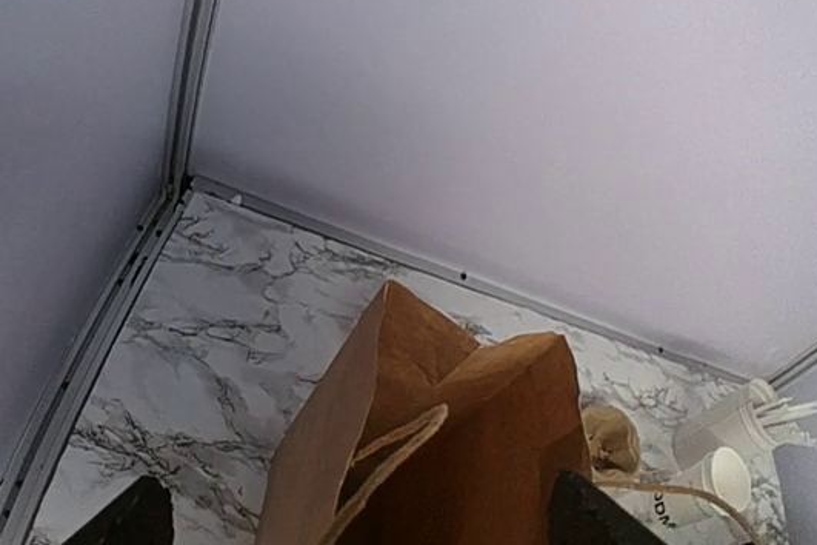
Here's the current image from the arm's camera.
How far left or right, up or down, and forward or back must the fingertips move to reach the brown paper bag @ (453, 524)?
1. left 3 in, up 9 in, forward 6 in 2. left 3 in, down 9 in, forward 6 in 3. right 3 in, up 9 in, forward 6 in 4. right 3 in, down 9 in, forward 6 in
4
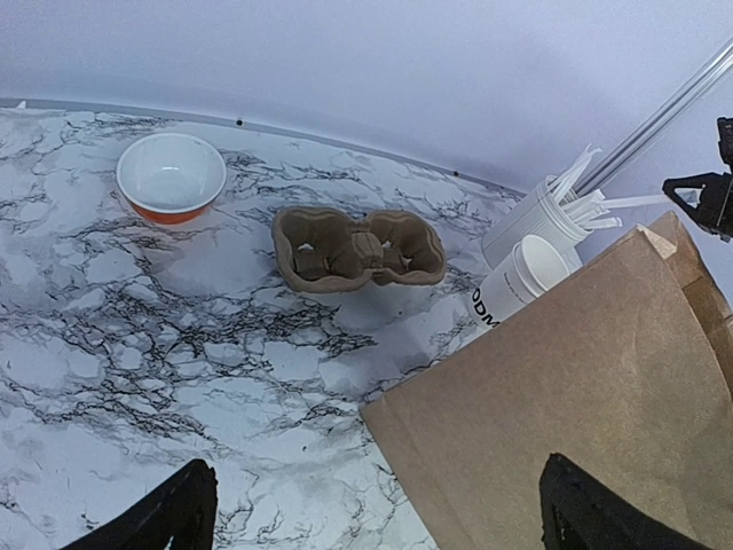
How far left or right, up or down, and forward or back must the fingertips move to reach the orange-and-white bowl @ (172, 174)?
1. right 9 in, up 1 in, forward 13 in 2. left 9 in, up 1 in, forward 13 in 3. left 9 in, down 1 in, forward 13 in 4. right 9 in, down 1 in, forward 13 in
2
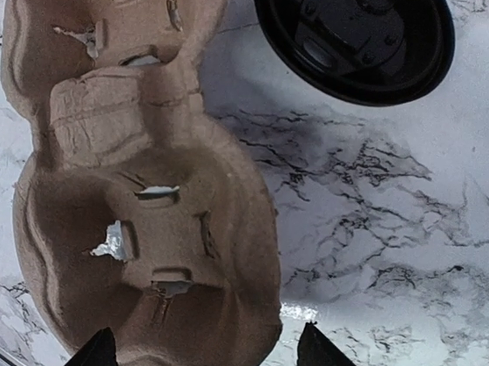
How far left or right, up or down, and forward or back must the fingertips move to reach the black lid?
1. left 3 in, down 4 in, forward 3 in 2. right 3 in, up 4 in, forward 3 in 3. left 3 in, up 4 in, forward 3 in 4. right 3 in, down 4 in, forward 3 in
2
